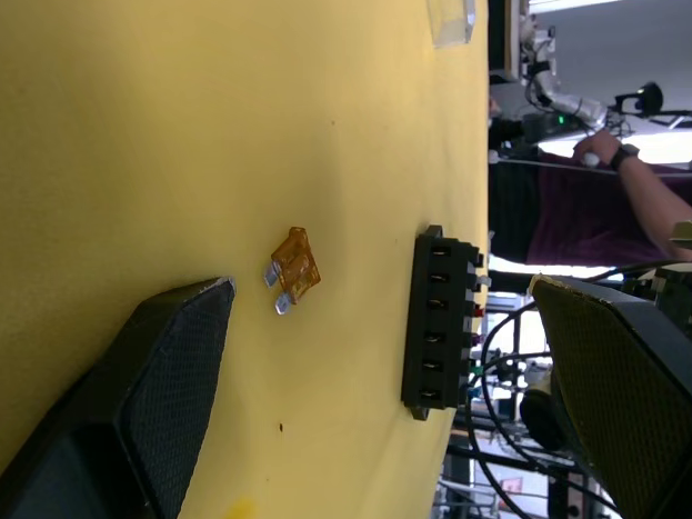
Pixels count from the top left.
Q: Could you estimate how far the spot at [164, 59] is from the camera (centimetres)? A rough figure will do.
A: Around 8 centimetres.
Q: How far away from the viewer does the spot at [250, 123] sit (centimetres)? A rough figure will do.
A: Close to 10 centimetres.
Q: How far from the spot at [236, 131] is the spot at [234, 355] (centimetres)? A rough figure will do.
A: Roughly 5 centimetres.
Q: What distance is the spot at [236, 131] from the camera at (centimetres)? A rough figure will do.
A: Roughly 10 centimetres.
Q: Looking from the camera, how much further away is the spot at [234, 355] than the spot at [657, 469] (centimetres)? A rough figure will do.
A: by 4 centimetres
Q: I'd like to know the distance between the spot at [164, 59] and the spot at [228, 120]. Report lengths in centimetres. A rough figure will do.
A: About 2 centimetres.
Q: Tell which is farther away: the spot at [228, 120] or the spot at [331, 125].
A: the spot at [331, 125]
